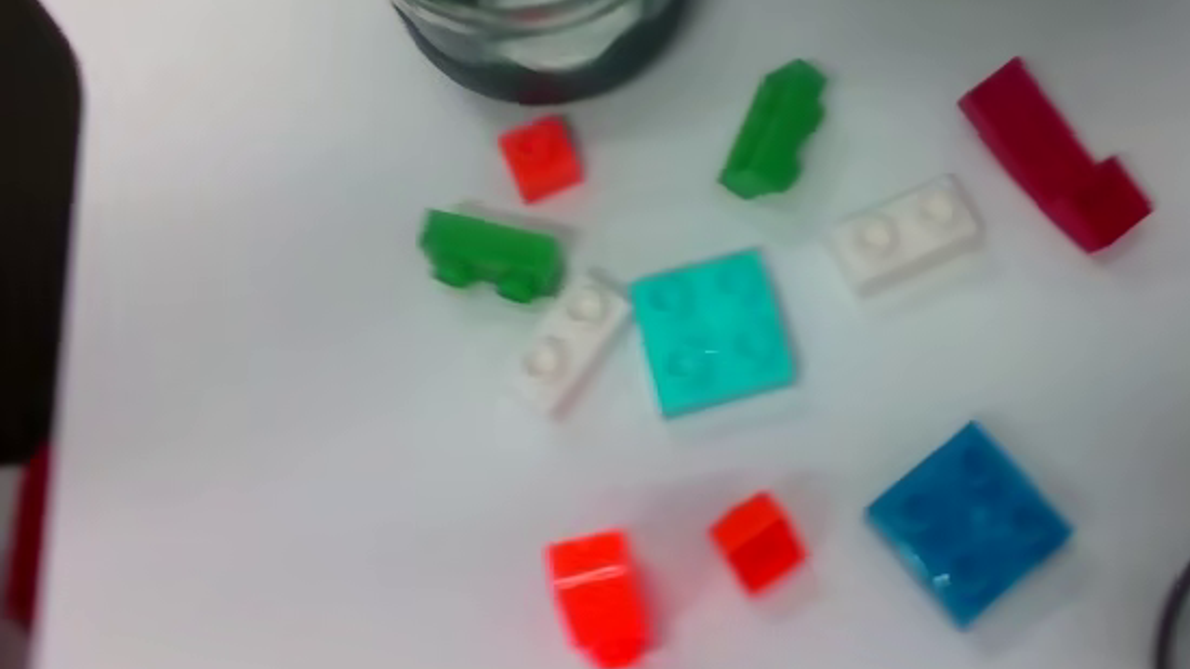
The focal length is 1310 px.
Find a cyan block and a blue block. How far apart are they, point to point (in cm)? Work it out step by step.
Cyan block: pixel (710, 332), depth ≈ 29.9 cm
Blue block: pixel (968, 518), depth ≈ 27.8 cm
Difference in the image plane ≈ 6.7 cm
Depth difference = 29.9 - 27.8 = 2.1 cm
Total distance = sqrt(difference in the image plane^2 + depth difference^2) = sqrt(6.7^2 + 2.1^2) = 7.0 cm
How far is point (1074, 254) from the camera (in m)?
0.31
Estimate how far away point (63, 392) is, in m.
0.31
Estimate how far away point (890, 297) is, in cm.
30.6
